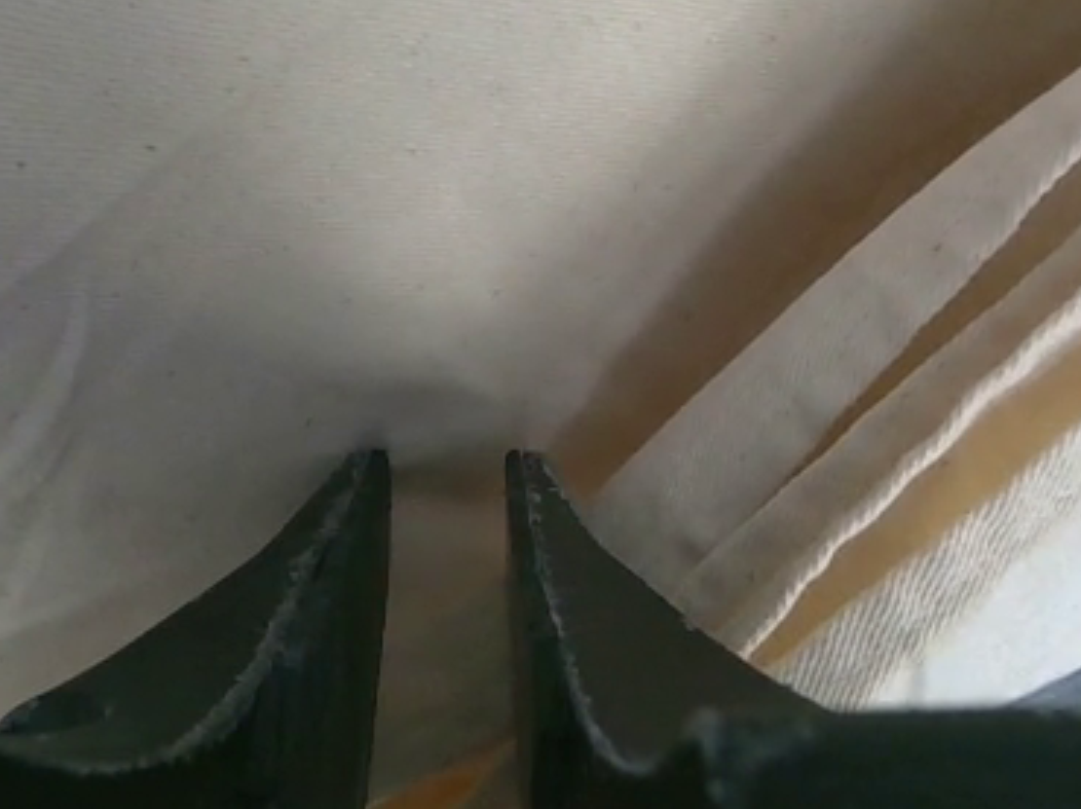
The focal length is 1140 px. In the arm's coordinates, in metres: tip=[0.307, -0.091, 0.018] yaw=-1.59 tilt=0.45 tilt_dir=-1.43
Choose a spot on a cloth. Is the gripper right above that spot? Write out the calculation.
Cloth: pixel (290, 4)
Going straight down, the gripper lands at: (433, 432)
Gap right in the picture ≈ -0.011 m
Gap up in the picture ≈ 0.067 m
Picture right, in the arm's axes = (cos(yaw), sin(yaw)) = (cos(-1.59), sin(-1.59)) = (-0.019, -1.000)
Picture up, in the arm's axes = (-sin(yaw), cos(yaw)) = (1.000, -0.019)
Move = gap right * picture right + gap up * picture up = -0.011 * (-0.019, -1.000) + 0.067 * (1.000, -0.019) = (0.067, 0.010) m
New position = tip + move = (0.307, -0.091) + (0.067, 0.010) = (0.374, -0.081) m
Distance to move = sqrt(0.067^2 + 0.010^2) = 0.068 m
Lined up (within 0.02 m)? 0.068 >= 0.02, so no
